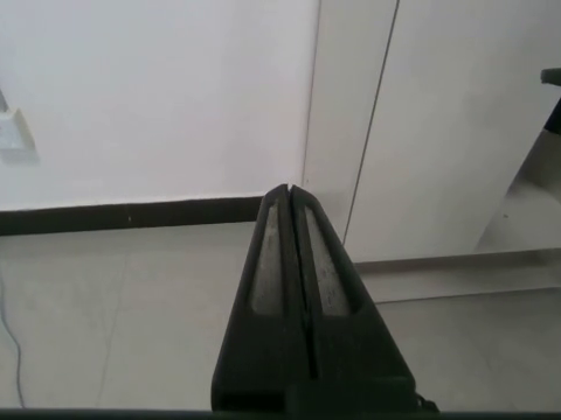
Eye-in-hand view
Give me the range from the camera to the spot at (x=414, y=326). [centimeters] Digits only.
77.0
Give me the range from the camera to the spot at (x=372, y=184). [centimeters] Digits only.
56.6
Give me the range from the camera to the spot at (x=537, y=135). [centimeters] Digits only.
56.9
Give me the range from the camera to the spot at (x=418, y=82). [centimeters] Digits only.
47.4
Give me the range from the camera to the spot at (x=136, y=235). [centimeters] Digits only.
86.4
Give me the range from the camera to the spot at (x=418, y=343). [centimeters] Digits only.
74.5
